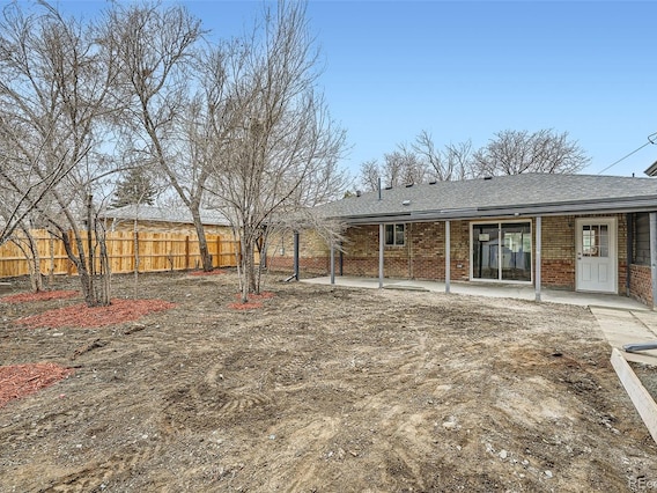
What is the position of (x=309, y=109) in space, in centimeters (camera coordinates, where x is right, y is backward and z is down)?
(-44, -825, -321)

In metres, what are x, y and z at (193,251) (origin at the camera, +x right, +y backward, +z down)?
(-7.05, -18.50, 0.28)

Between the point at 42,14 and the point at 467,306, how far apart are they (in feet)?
32.7

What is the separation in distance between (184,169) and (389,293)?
7188 mm

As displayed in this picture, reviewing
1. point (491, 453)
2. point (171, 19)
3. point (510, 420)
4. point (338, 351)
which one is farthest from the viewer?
point (171, 19)

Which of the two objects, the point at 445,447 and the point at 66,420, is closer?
the point at 445,447

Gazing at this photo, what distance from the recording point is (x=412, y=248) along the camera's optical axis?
1322cm

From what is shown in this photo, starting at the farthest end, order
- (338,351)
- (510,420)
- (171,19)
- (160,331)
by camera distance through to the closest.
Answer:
1. (171,19)
2. (160,331)
3. (338,351)
4. (510,420)

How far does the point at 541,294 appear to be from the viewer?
31.1 feet

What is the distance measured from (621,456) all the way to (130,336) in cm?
614

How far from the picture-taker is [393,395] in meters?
3.41

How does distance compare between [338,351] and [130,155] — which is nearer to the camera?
[338,351]

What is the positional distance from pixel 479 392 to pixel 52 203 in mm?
8236

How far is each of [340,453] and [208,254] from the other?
16.0 meters

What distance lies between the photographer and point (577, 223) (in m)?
9.98

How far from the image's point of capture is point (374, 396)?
339cm

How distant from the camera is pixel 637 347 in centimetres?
440

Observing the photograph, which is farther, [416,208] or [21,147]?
[416,208]

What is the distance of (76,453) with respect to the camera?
8.14ft

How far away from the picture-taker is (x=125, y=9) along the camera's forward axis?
9.89 m

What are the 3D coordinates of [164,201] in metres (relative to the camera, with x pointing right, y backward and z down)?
(-8.26, -17.87, -2.24)

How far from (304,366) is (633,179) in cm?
1088

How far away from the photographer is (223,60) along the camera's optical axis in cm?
997
